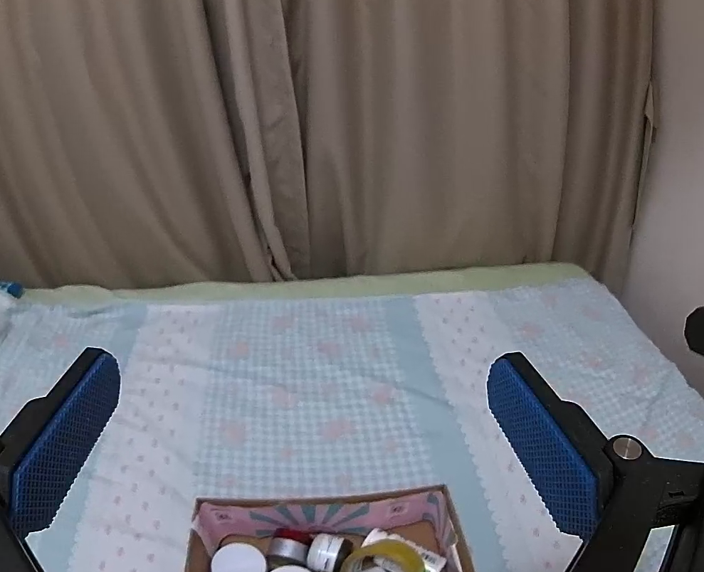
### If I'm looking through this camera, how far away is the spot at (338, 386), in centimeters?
83.0

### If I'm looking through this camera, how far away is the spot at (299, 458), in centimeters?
68.6

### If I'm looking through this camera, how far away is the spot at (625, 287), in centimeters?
112.8

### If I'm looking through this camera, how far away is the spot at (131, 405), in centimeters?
75.0

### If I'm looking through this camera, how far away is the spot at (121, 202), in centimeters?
91.9

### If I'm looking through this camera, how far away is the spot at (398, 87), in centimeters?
86.3

